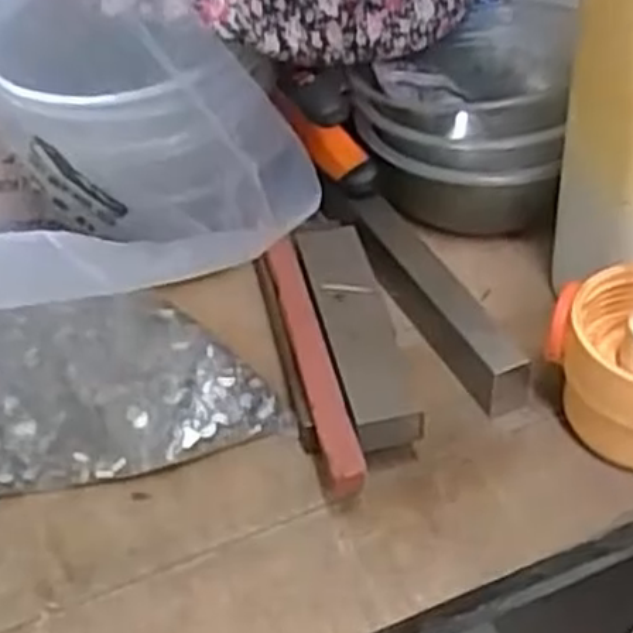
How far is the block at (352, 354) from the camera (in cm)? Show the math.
Endpoints: (327, 228), (398, 449)
Real size ≈ 8.9 cm
Size in pixels = √((398 - 327)² + (449 - 228)²) = 232 px
Focal length ≈ 1000 px
Depth = focal length · real size / size in pixels = 1000 · 8.9 / 232 = 38.4 cm
